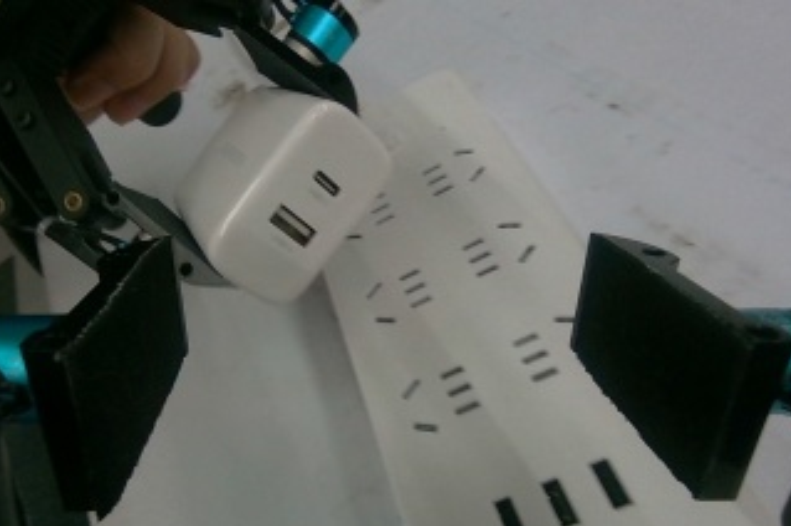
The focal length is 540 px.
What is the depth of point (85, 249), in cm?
15.0
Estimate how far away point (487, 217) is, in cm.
19.8
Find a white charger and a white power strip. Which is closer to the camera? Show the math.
White charger: pixel (283, 179), depth ≈ 12.5 cm
White power strip: pixel (546, 509), depth ≈ 14.5 cm
Depths: 12.5 < 14.5
Closer to the camera: white charger
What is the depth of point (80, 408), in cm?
7.3
